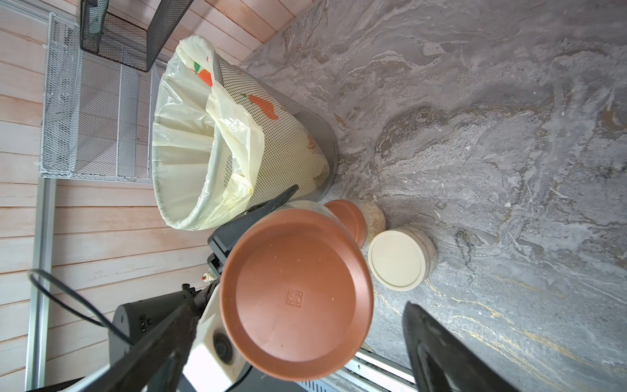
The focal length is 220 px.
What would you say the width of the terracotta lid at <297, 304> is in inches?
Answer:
roughly 3.0 inches
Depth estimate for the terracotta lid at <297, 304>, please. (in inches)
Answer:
roughly 4.3 inches
